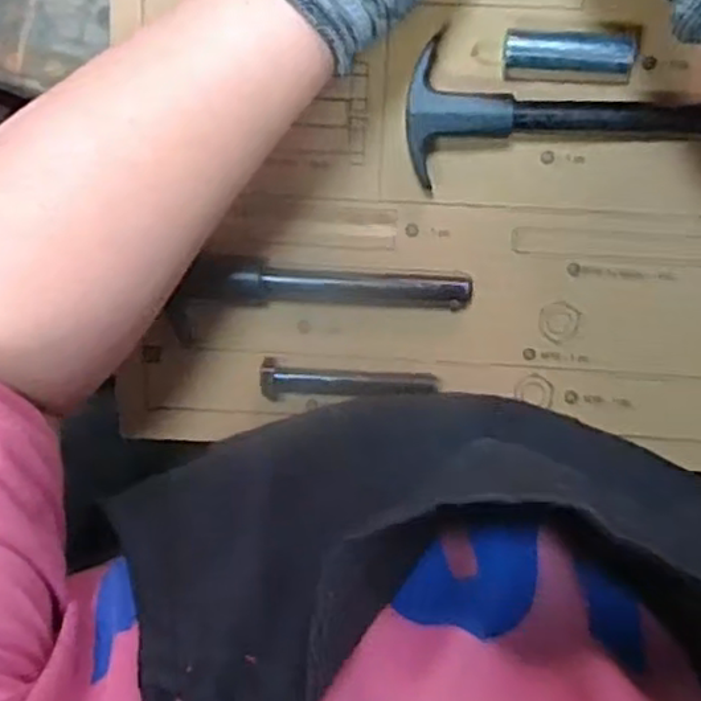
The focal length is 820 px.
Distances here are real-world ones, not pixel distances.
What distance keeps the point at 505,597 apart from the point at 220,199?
160 mm

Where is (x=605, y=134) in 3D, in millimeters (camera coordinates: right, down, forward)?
(105, -89, 342)

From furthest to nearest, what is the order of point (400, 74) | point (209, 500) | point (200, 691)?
point (400, 74) → point (209, 500) → point (200, 691)

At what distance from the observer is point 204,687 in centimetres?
19.1

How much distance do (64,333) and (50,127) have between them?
0.212 feet

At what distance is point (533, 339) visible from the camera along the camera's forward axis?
36.0cm

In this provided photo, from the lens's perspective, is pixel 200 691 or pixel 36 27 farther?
pixel 36 27

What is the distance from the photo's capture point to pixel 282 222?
352 millimetres

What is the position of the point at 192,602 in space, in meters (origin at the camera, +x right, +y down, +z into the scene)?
(-0.042, 0.068, 0.218)

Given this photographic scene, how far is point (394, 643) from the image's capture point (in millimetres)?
208

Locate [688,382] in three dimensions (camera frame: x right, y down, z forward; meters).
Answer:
(0.145, 0.014, 0.355)

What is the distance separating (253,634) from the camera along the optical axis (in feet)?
0.673

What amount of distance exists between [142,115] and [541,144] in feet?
0.553

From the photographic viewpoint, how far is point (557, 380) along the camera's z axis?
0.361m

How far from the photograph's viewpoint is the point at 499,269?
357 millimetres

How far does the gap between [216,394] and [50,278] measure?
0.410ft

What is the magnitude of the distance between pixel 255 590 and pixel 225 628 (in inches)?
0.56

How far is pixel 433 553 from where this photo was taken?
0.787ft

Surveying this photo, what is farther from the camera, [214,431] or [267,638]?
[214,431]

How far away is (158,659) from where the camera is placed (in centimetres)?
19.9

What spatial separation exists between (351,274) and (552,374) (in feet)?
0.323

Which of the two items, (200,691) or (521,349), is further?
(521,349)

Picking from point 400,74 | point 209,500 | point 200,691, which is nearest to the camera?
point 200,691
